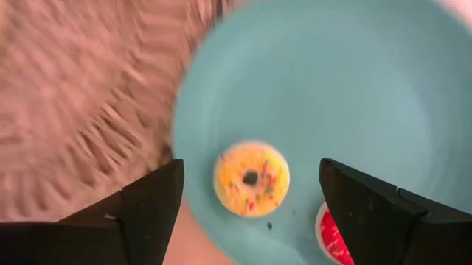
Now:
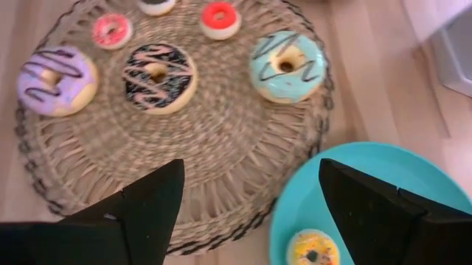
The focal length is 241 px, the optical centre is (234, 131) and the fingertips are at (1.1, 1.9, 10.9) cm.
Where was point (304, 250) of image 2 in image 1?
[234, 174]
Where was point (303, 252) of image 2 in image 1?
[233, 178]
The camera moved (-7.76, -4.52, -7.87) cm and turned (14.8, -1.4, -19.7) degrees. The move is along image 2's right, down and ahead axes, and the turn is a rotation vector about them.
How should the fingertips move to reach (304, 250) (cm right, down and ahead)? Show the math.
Match in image 1: (234, 174)
Lens distortion: small
Corrected for the turn = (234, 174) rotated by (-14.8, 1.4, 19.7) degrees = (213, 240)
Parallax in x = 213 − 304 = -91 px
Pixels from centre = 213 − 234 = -21 px
Depth = (focal length × move right − pixels from centre × move ahead) ÷ parallax = (241 × (-7.76) − (-21) × (-7.87)) ÷ (-91) = (-1870.16 − 165.27) ÷ (-91) = -2035.43 ÷ (-91) = 22.4 cm
Right of the camera ≈ 6.6 cm
Down from the camera ≈ 11.3 cm
From the fingertips = (right, down, depth) − fingertips = (6.6, 11.3, 22.4) − (1.1, 1.9, 10.9) = (5.5, 9.4, 11.5) cm
Between the fingers? no
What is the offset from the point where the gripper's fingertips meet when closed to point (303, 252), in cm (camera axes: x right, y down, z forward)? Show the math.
Match in image 1: (233, 178)
Lens distortion: small
Corrected for the turn = (233, 178) rotated by (-14.8, 1.4, 19.7) degrees = (211, 244)
Parallax in x = 211 − 303 = -92 px
Pixels from centre = 211 − 234 = -23 px
Depth = (focal length × move right − pixels from centre × move ahead) ÷ parallax = (241 × (-7.76) − (-23) × (-7.87)) ÷ (-92) = (-1870.16 − 181.01) ÷ (-92) = -2051.17 ÷ (-92) = 22.3 cm
Right of the camera ≈ 6.4 cm
Down from the camera ≈ 11.4 cm
From the fingertips = (right, down, depth) − fingertips = (6.4, 11.4, 22.3) − (1.1, 1.9, 10.9) = (5.3, 9.5, 11.4) cm
Between the fingers? no
